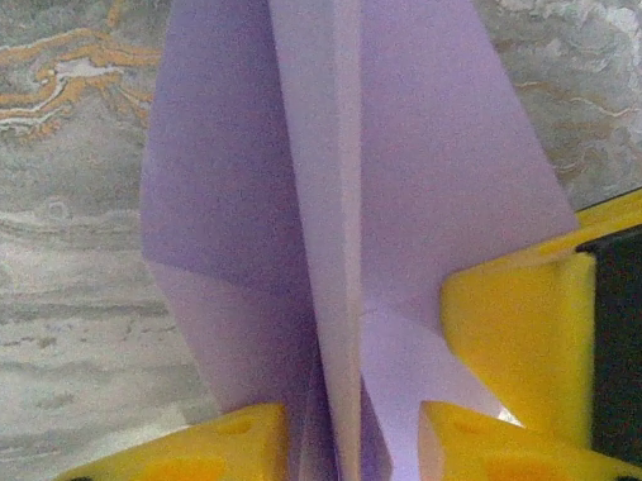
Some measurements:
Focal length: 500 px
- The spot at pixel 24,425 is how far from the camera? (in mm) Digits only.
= 99
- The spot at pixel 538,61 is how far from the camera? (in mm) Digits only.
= 131
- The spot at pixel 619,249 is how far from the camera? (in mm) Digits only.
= 66
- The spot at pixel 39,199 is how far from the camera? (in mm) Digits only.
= 97
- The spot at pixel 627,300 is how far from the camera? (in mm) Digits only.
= 67
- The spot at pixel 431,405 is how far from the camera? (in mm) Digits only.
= 86
